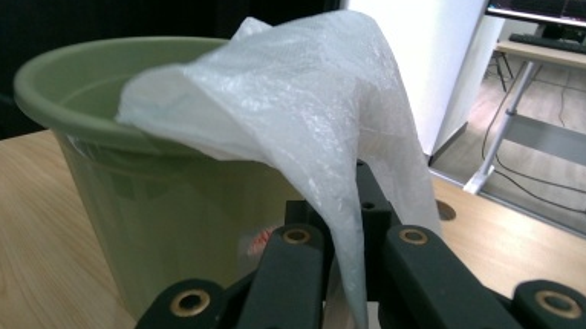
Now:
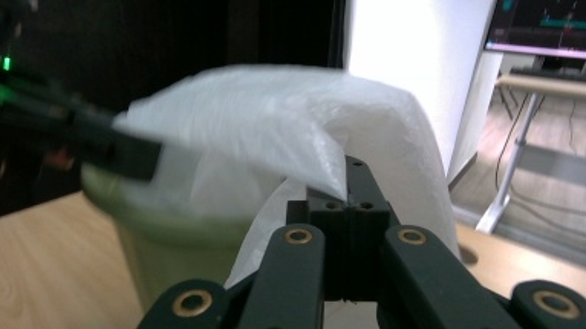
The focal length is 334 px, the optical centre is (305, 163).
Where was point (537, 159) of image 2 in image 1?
[525, 131]
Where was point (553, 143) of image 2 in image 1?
[542, 117]
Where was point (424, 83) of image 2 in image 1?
[421, 45]
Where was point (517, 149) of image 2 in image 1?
[508, 118]
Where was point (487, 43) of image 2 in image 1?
[489, 7]
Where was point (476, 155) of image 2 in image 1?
[466, 125]
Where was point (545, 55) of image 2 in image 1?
[547, 23]
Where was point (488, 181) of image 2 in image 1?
[475, 151]
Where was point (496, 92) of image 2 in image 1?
[492, 61]
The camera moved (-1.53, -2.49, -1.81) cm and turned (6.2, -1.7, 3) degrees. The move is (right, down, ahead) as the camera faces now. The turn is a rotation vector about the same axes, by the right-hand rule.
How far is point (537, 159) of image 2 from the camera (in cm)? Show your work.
In image 1: (525, 131)
Lens distortion: small
Without the rotation = (525, 131) rotated by (-6.2, 1.7, -3) degrees = (537, 155)
Disparity in y = 155 − 159 = -4 px, too small to triangulate
Depth ≈ 162.4 cm
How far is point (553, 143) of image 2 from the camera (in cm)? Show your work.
In image 1: (542, 117)
Lens distortion: small
Without the rotation = (542, 117) rotated by (-6.2, 1.7, -3) degrees = (553, 140)
Disparity in y = 140 − 143 = -3 px, too small to triangulate
Depth ≈ 281.7 cm
